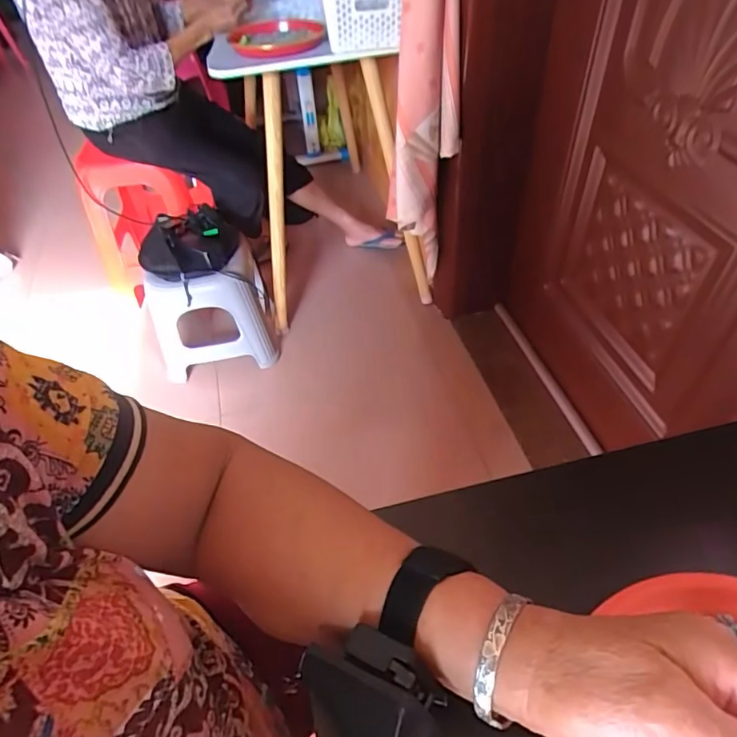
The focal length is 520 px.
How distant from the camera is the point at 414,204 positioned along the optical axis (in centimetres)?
122.3

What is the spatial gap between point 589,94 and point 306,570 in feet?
3.15

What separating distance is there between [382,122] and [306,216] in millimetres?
617

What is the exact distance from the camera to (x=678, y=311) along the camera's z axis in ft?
2.98

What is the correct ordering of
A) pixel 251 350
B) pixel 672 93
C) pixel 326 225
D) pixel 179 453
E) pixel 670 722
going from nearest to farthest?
pixel 670 722 < pixel 179 453 < pixel 672 93 < pixel 251 350 < pixel 326 225

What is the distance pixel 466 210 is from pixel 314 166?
1.18 metres

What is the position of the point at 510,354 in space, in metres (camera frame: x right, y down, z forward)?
(0.419, -0.041, 1.537)

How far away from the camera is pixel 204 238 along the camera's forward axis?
132.3cm

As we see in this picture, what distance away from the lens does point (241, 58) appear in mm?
1102

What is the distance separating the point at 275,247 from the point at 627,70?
898 millimetres

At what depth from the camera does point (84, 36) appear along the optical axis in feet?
3.66

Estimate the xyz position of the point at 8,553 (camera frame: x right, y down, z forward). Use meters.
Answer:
(-0.139, 0.071, 0.204)

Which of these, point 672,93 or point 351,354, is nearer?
point 672,93

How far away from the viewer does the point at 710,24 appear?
2.236ft

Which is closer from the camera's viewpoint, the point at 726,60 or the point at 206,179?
the point at 726,60

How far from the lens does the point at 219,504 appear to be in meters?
0.31

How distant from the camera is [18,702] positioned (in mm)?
195

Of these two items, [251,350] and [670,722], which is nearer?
[670,722]

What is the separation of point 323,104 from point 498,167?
4.070 ft

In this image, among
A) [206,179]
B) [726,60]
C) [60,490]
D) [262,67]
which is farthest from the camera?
[206,179]

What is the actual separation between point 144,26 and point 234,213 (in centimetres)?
46.5

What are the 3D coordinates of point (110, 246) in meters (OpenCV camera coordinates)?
(-0.757, -0.361, 1.533)

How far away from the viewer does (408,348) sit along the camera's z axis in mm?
1655
